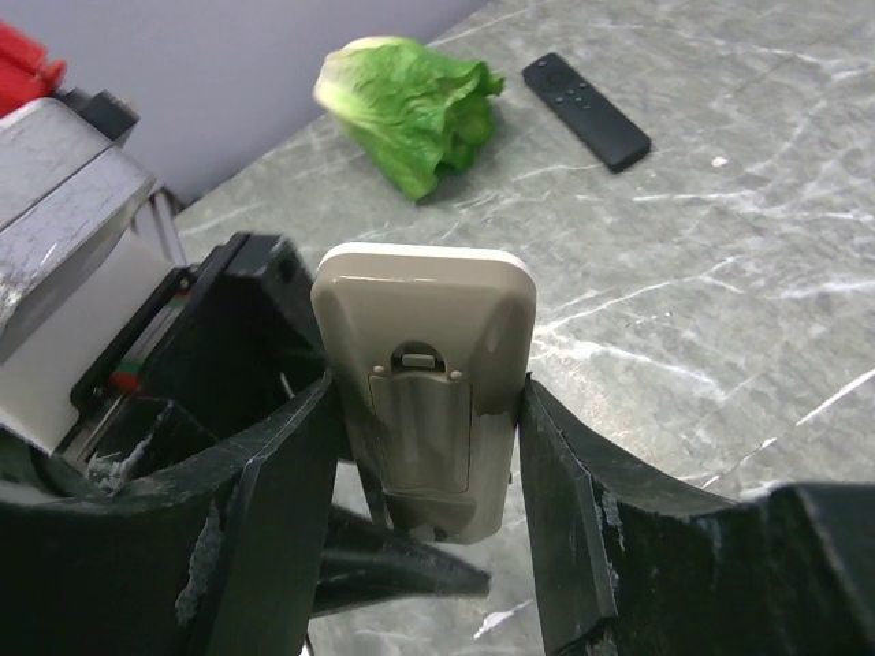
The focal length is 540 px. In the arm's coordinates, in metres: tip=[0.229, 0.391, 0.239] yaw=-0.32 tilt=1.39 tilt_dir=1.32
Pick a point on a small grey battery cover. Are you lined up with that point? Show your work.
Small grey battery cover: at (427, 327)
Where the gripper would land if lowered vertically: (428, 391)
Error right in the image ≈ 0.012 m
Error up in the image ≈ 0.001 m
Image right, in the arm's axes = (cos(yaw), sin(yaw)) = (cos(-0.32), sin(-0.32)) = (0.949, -0.315)
Image up, in the arm's axes = (-sin(yaw), cos(yaw)) = (0.315, 0.949)
Move = error right * image right + error up * image up = 0.012 * (0.949, -0.315) + 0.001 * (0.315, 0.949) = (0.012, -0.003) m
Target = tip + move = (0.229, 0.391) + (0.012, -0.003) = (0.241, 0.388) m
Length of the move = sqrt(0.012^2 + (-0.003)^2) = 0.012 m
Lined up (within 0.02 m)? 0.012 < 0.02, so yes
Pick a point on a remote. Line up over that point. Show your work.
Remote: at (615, 140)
Where the gripper would land if lowered vertically: (428, 391)
Error right in the image ≈ 0.075 m
Error up in the image ≈ 0.285 m
Image right, in the arm's axes = (cos(yaw), sin(yaw)) = (cos(-0.32), sin(-0.32)) = (0.949, -0.315)
Image up, in the arm's axes = (-sin(yaw), cos(yaw)) = (0.315, 0.949)
Move = error right * image right + error up * image up = 0.075 * (0.949, -0.315) + 0.285 * (0.315, 0.949) = (0.161, 0.247) m
Target = tip + move = (0.229, 0.391) + (0.161, 0.247) = (0.390, 0.638) m
Length of the move = sqrt(0.161^2 + 0.247^2) = 0.295 m
Lined up before the move (within 0.02 m)? 0.295 >= 0.02, so no
